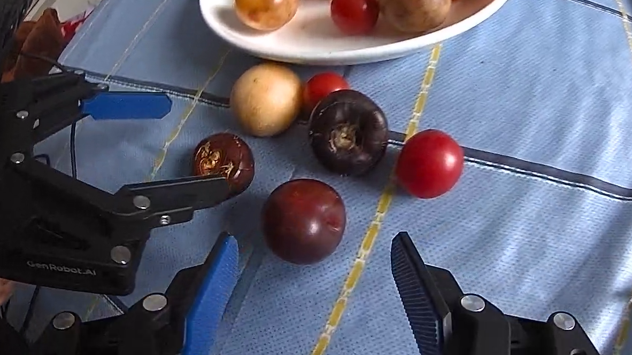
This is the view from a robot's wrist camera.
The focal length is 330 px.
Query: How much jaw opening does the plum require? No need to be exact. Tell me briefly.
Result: My estimate is 0.04 metres.
